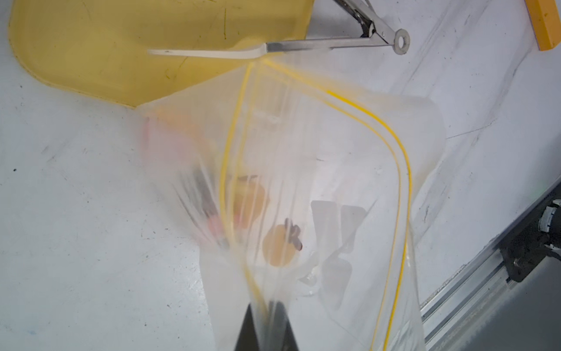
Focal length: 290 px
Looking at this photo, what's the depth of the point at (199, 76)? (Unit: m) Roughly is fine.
About 0.24 meters
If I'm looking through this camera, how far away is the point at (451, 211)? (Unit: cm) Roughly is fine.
About 39 centimeters
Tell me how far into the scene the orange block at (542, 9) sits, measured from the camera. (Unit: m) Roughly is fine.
About 0.38 meters
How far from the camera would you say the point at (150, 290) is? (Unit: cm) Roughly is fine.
About 26 centimeters
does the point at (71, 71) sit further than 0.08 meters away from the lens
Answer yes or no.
Yes
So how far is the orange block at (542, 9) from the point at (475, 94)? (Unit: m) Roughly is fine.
About 0.13 meters
